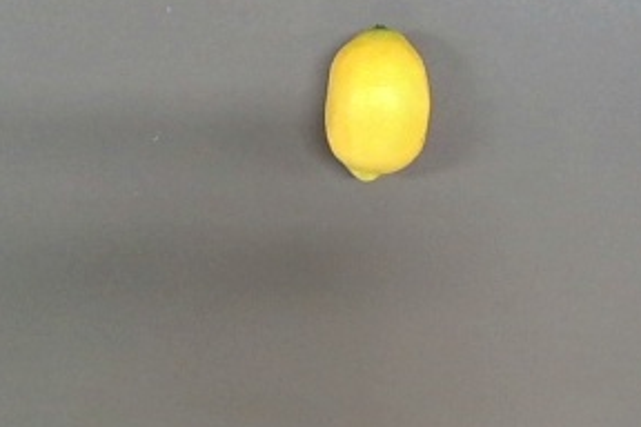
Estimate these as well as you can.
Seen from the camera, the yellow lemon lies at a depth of 0.484 m.
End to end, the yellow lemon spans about 0.088 m.
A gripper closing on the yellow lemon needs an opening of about 0.060 m.
